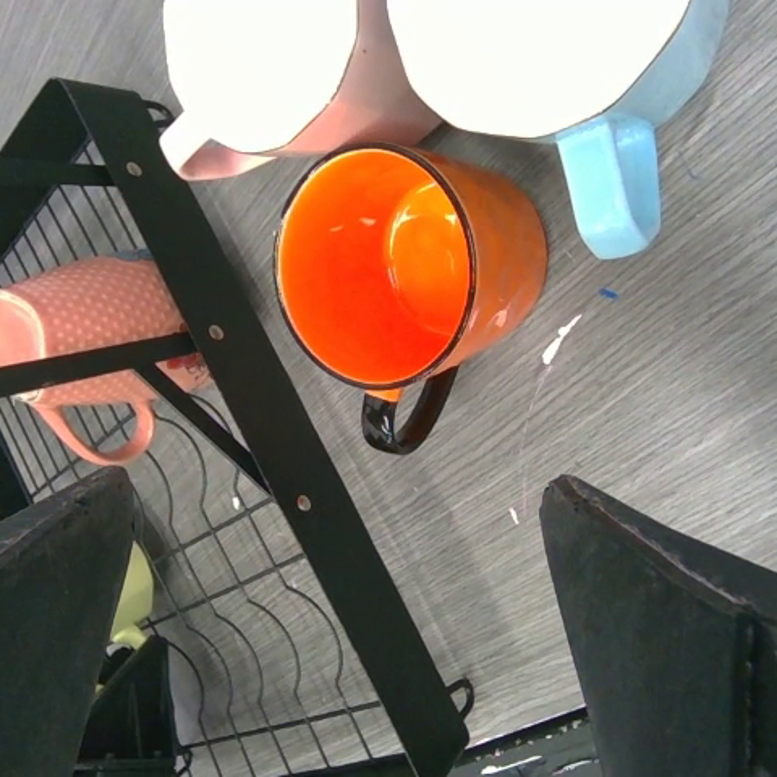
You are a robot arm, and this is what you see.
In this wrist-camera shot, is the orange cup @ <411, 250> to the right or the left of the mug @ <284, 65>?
Right

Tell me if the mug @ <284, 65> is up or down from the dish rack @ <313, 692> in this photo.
Up

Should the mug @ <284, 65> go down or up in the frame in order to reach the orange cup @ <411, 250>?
Down

